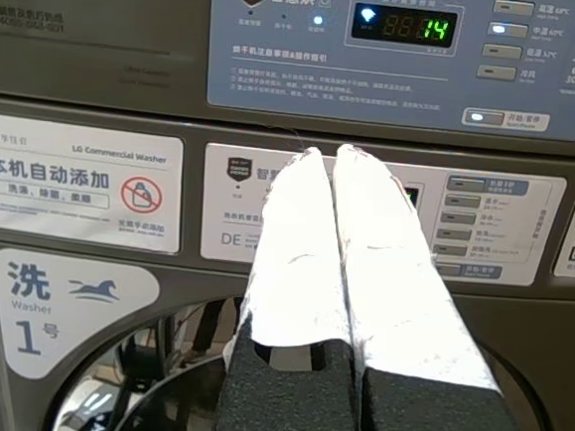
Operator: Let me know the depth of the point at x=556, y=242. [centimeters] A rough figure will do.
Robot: 52 cm
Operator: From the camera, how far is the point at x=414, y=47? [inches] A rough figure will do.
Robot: 17 in
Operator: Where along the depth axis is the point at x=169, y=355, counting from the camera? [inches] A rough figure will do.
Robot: 23 in
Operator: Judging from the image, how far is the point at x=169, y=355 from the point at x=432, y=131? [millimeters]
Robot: 307 mm
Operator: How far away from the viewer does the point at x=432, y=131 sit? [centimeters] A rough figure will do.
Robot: 47 cm
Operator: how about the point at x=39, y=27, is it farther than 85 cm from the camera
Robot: no
